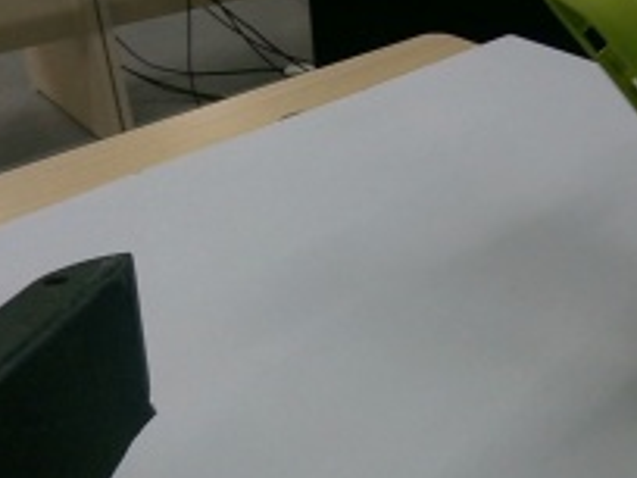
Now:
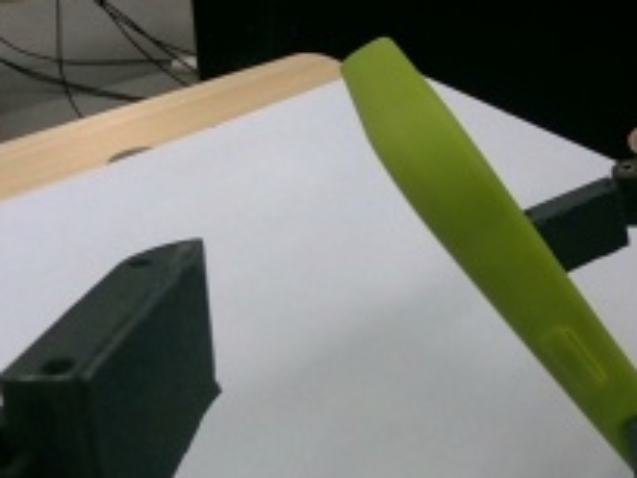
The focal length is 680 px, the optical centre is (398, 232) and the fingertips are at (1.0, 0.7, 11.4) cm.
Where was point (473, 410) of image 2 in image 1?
[615, 281]
